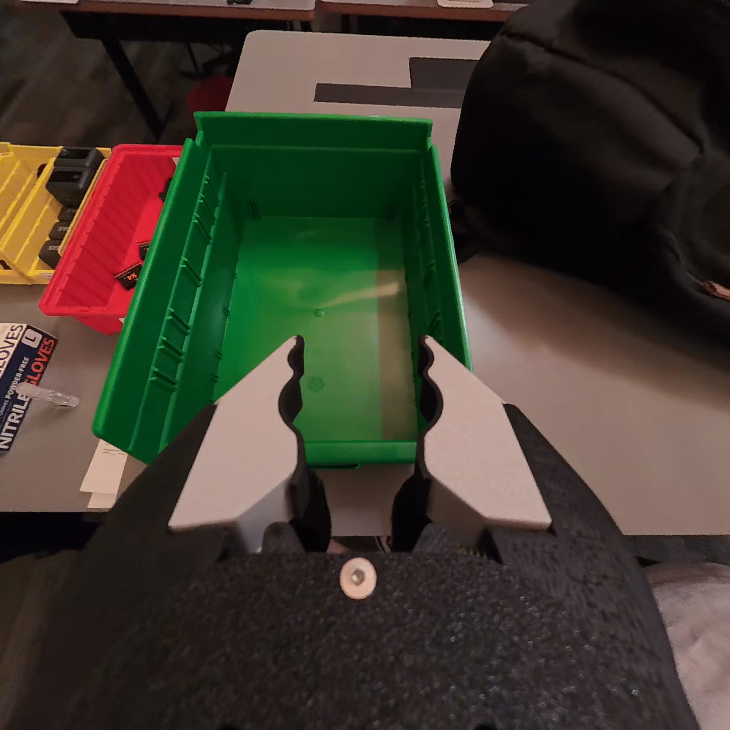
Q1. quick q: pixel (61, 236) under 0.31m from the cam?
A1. no

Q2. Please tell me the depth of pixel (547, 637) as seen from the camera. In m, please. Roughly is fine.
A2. 0.04

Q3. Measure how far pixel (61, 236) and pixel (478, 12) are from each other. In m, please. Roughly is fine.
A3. 1.70

